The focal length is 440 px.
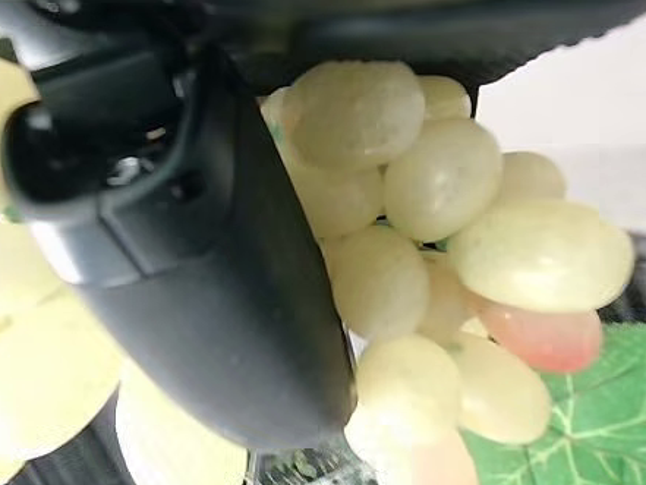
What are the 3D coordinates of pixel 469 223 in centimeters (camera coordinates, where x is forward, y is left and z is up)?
(9.9, -3.3, 0.4)

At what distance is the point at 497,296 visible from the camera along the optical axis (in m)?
0.10

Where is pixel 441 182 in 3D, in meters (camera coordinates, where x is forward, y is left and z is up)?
(0.093, -0.025, 0.013)

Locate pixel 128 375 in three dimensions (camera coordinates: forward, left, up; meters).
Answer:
(0.100, 0.044, -0.030)

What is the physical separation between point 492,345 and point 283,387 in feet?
0.18

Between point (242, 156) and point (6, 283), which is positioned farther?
point (6, 283)

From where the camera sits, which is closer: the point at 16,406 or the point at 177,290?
the point at 177,290

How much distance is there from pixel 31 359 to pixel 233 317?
57 millimetres

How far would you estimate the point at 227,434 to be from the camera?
9.1cm

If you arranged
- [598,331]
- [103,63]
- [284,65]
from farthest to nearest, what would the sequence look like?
[598,331] → [284,65] → [103,63]

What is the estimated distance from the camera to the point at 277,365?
0.08 metres

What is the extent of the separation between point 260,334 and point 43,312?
5.9cm

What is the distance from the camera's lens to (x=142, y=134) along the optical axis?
59 millimetres

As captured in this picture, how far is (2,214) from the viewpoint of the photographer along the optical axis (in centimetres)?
9.5

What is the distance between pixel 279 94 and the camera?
88mm

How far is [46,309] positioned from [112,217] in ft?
0.20

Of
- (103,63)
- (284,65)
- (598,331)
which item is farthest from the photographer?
(598,331)

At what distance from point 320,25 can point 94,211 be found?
40 millimetres

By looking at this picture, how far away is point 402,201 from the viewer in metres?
0.10

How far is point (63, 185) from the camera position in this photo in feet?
0.18

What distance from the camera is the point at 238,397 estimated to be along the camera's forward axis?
8.2 cm

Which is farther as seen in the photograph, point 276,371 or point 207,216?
point 276,371

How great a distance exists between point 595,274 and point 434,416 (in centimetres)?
4.6
